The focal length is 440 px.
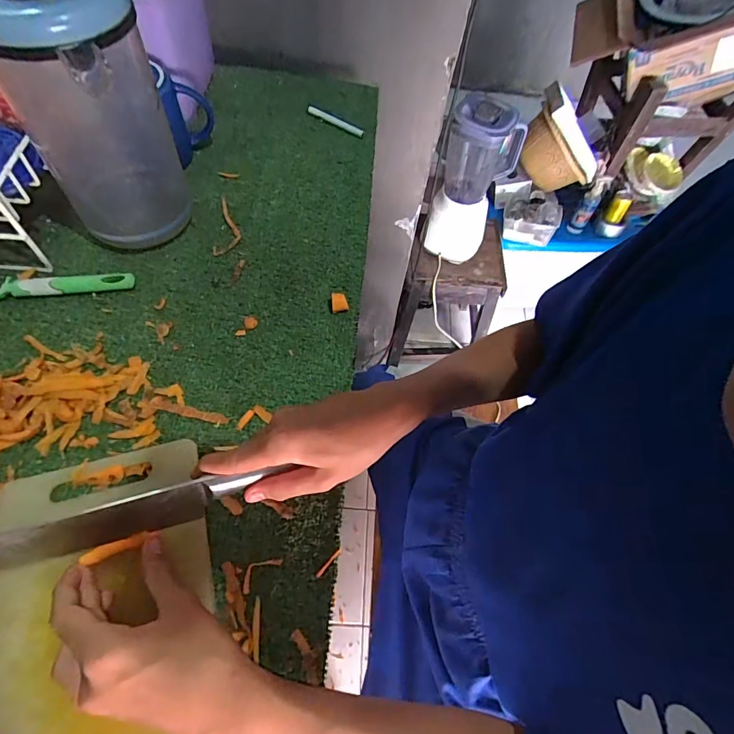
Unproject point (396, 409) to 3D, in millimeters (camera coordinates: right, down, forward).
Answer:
(22, 31, 325)

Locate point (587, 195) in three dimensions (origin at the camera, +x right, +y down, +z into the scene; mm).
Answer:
(680, -528, 1359)

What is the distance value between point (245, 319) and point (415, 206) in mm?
651

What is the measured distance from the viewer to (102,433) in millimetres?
374

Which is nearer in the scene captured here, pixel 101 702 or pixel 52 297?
pixel 101 702

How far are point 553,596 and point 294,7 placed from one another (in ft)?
3.357

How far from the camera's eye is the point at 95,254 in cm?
48.3

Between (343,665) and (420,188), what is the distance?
120.0cm

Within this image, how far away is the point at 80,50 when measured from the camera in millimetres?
314

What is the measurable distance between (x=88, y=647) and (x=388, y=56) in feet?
3.888

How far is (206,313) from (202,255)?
81 mm

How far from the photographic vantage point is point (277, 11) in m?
0.854

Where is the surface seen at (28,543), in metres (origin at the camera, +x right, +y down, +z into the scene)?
(-0.218, 0.114, 0.283)

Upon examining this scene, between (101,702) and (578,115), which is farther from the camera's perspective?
(578,115)

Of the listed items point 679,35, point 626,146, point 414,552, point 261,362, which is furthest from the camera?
point 626,146

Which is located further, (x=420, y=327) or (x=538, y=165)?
(x=420, y=327)

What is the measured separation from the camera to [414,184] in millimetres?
928

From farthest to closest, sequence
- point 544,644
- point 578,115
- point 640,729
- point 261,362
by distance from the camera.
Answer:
point 578,115, point 261,362, point 544,644, point 640,729

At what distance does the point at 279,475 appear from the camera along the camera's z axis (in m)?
0.320

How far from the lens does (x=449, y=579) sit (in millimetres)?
485

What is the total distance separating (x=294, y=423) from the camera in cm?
31.1

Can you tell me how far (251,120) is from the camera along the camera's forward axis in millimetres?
609

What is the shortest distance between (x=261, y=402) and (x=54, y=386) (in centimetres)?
17.3
